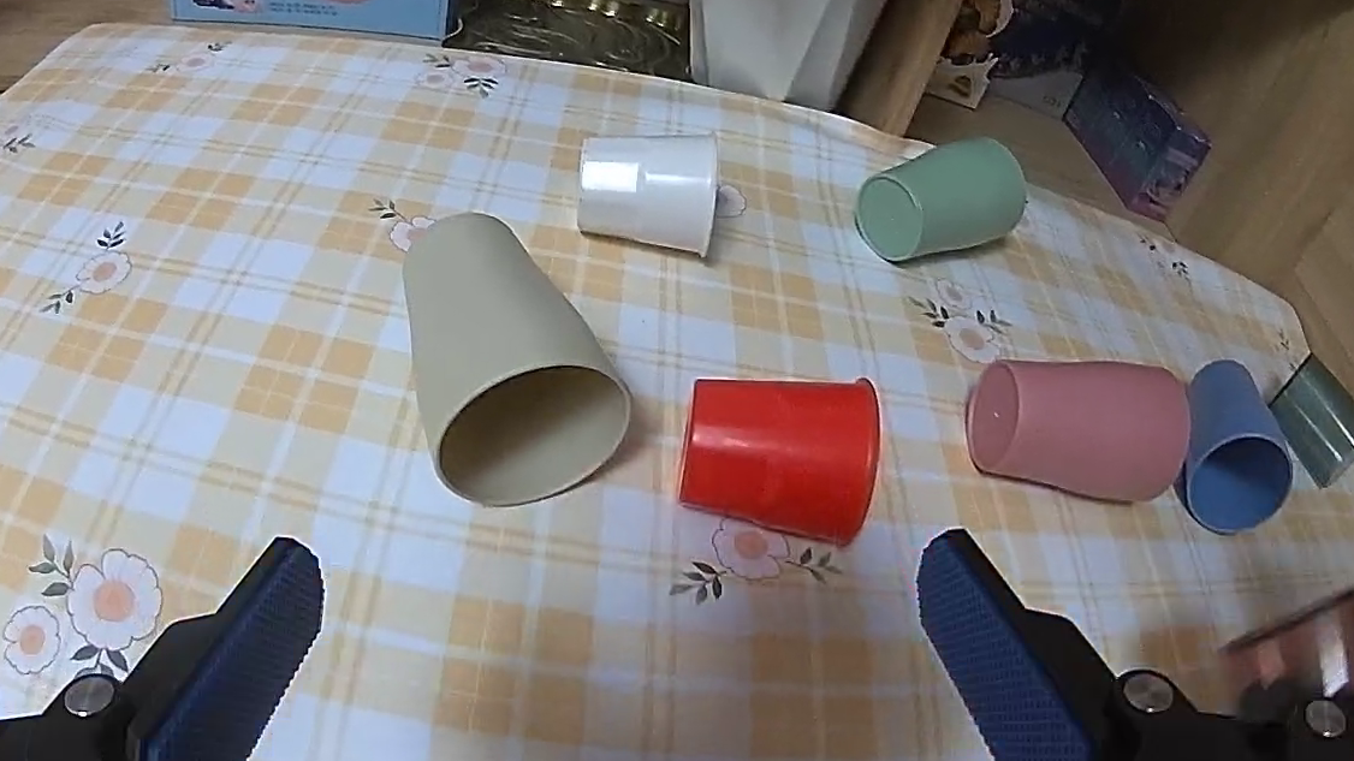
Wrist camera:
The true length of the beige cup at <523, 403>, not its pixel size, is 4.6 in.
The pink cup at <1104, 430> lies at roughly 11.3 in from the camera.
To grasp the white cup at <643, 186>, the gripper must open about 2.6 in.
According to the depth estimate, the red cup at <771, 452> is 9.8 in from the camera.
